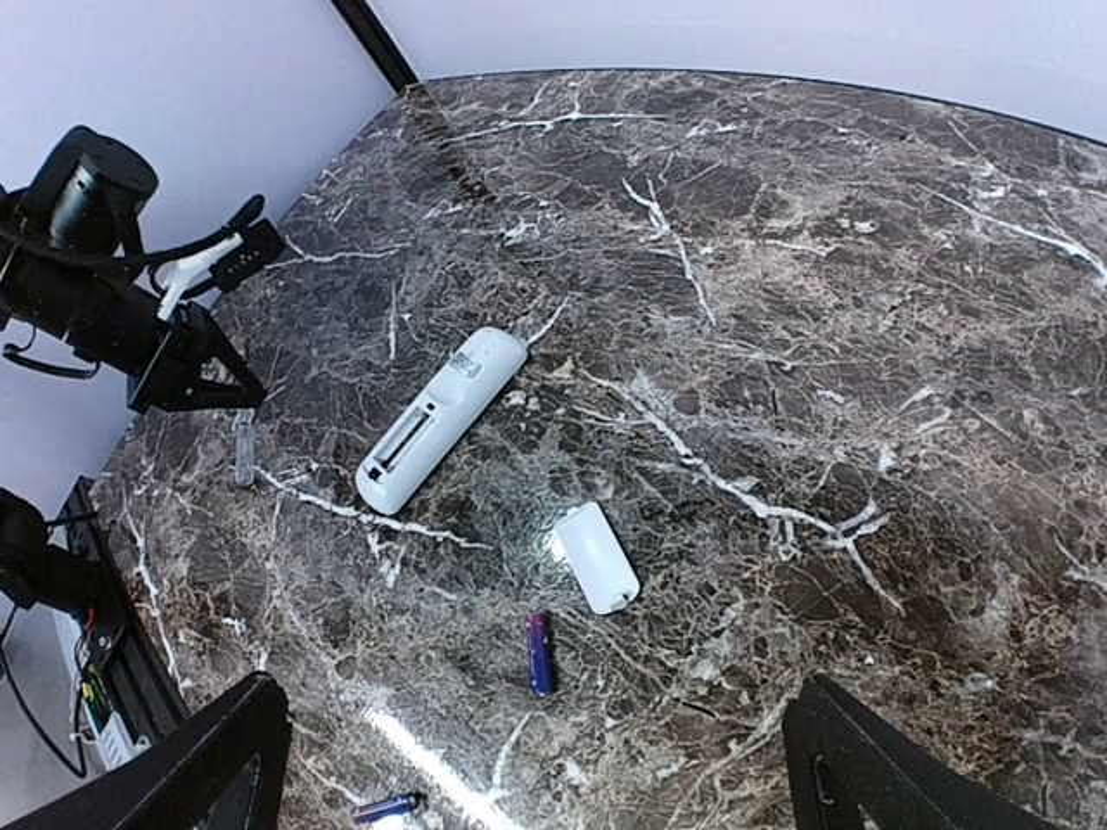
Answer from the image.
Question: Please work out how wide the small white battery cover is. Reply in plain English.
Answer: About 0.027 meters.

